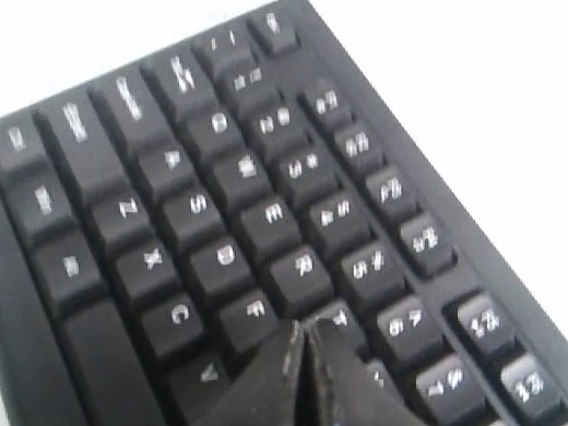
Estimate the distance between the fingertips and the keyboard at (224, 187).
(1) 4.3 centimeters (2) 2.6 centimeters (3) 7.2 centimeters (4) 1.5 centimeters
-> (3)
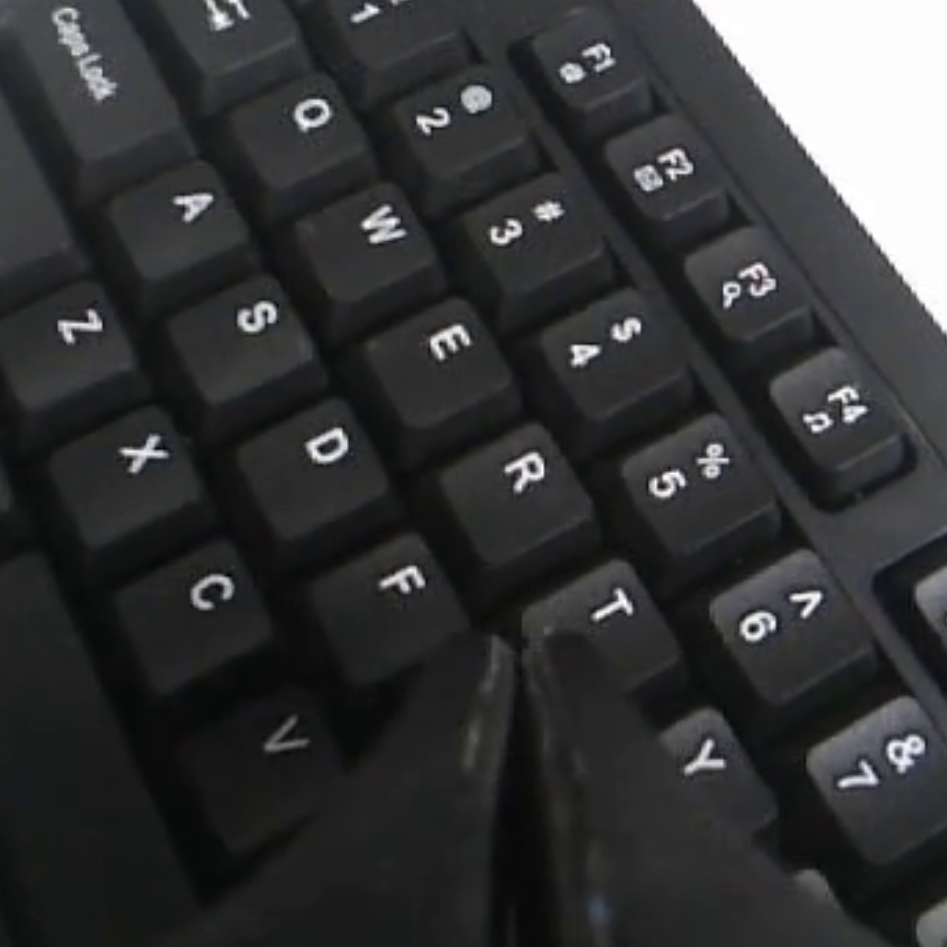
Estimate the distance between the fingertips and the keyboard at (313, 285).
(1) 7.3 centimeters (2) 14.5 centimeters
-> (1)
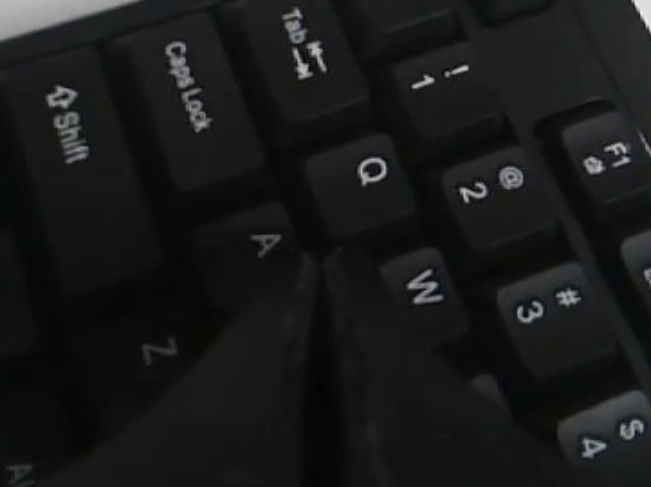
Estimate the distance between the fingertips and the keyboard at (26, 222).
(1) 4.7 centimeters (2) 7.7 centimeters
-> (1)
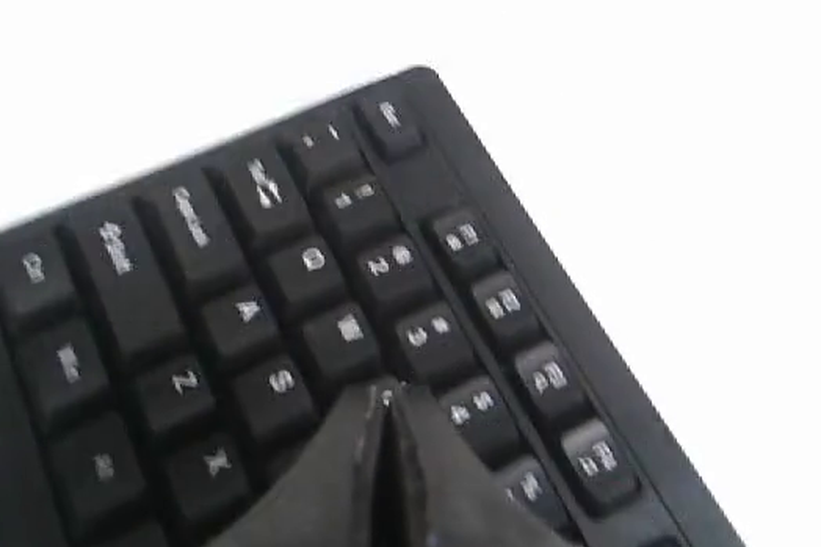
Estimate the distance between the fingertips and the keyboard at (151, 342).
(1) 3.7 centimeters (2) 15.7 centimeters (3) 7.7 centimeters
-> (3)
